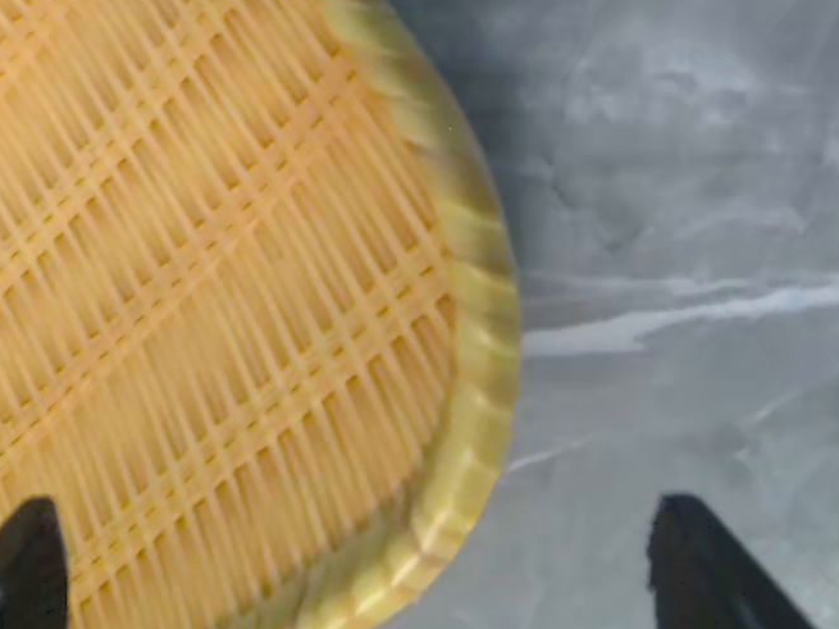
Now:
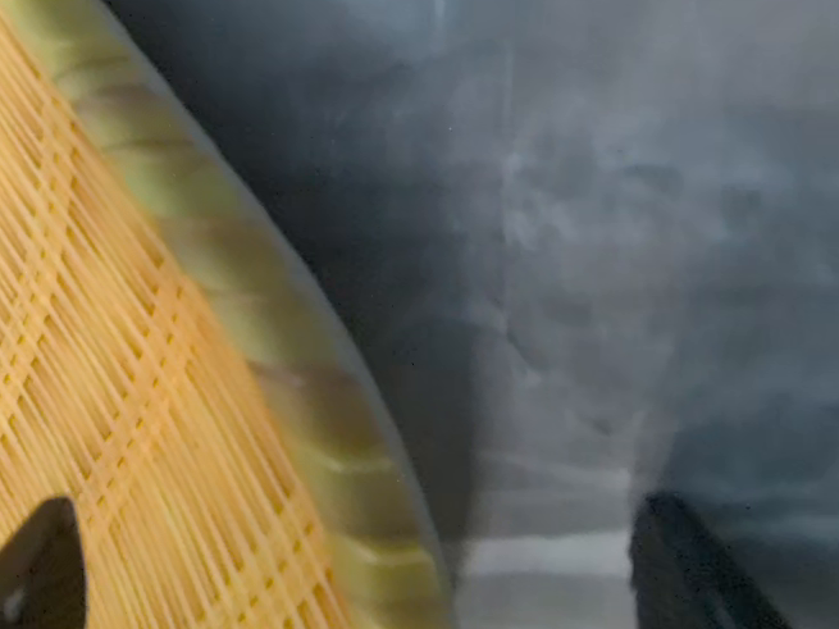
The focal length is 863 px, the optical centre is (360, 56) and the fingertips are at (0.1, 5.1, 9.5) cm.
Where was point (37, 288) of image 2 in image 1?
[119, 134]
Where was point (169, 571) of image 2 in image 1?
[212, 368]
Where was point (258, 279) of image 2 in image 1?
[428, 97]
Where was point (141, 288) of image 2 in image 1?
[263, 125]
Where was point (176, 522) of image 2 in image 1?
[231, 324]
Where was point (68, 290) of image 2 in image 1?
[161, 133]
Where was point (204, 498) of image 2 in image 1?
[274, 298]
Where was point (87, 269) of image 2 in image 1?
[195, 114]
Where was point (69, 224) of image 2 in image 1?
[190, 75]
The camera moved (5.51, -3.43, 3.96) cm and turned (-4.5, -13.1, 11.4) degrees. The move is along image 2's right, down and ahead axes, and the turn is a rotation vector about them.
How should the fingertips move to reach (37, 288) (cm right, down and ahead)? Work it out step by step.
Same point in image 1: (119, 134)
Lens distortion: small
Without the rotation = (119, 134) rotated by (4.5, 13.1, -11.4) degrees = (334, 90)
Shift in x = 334 − 37 = 297 px
Pixels from centre = 334 − 360 = -26 px
Depth = (focal length × move right − pixels from centre × move ahead) ÷ shift = (863 × 5.51 − (-26) × 3.96) ÷ 297 = (4755.13 − (-102.96)) ÷ 297 = 4858.09 ÷ 297 = 16.4 cm
Right of the camera ≈ -6.1 cm
Down from the camera ≈ 4.1 cm
Offset = (right, down, depth) − fingertips = (-6.1, 4.1, 16.4) − (0.1, 5.1, 9.5) = (-6.2, -1.0, 6.9) cm
Would the fingertips close on that exact spot? no
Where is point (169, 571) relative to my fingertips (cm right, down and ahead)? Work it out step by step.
Same point in image 1: (212, 368)
Lens distortion: small
Without the rotation = (212, 368) rotated by (4.5, 13.1, -11.4) degrees = (467, 295)
Shift in x = 467 − 169 = 298 px
Pixels from centre = 467 − 360 = 107 px
Depth = (focal length × move right − pixels from centre × move ahead) ÷ shift = (863 × 5.51 − 107 × 3.96) ÷ 298 = (4755.13 − 423.72) ÷ 298 = 4331.41 ÷ 298 = 14.5 cm
Right of the camera ≈ -3.2 cm
Down from the camera ≈ 8.0 cm
Offset = (right, down, depth) − fingertips = (-3.2, 8.0, 14.5) − (0.1, 5.1, 9.5) = (-3.3, 2.9, 5.0) cm
Would the fingertips close on that exact spot? no
